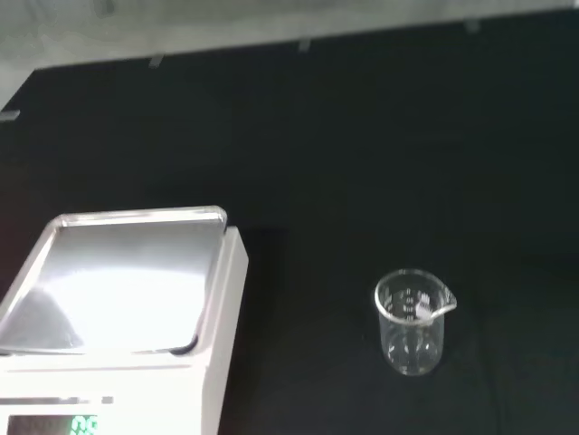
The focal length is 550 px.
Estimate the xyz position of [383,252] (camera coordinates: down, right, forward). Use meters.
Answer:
(0.035, 0.093, 0.561)

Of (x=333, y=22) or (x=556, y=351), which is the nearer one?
(x=556, y=351)

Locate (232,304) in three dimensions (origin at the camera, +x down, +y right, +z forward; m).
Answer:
(0.078, -0.054, 0.506)

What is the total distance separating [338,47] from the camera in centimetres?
89.2

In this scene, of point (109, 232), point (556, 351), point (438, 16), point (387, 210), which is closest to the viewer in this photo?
point (556, 351)

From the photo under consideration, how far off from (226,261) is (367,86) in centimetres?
40.4

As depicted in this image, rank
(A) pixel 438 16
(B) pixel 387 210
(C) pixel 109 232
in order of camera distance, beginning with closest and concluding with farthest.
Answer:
(C) pixel 109 232 → (B) pixel 387 210 → (A) pixel 438 16

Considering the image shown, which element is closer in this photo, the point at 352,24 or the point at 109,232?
the point at 109,232

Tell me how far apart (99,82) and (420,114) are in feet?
1.747

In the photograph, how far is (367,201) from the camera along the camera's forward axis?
24.42 inches

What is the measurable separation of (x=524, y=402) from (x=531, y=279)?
12.6cm

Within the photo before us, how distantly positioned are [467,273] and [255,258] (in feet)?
0.696

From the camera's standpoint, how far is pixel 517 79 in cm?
75.1

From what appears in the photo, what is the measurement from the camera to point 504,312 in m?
0.491

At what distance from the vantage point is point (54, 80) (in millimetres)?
953

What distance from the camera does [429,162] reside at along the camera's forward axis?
0.652 metres

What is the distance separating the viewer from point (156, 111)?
0.832 metres

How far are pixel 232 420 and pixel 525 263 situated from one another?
0.304 metres

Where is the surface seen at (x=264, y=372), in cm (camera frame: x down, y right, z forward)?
(13.4, -2.4, 48.3)

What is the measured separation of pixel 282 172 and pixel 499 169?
0.251m

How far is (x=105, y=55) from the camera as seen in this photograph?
3.903 feet

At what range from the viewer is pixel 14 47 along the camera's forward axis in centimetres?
119.7

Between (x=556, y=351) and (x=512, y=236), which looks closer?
(x=556, y=351)
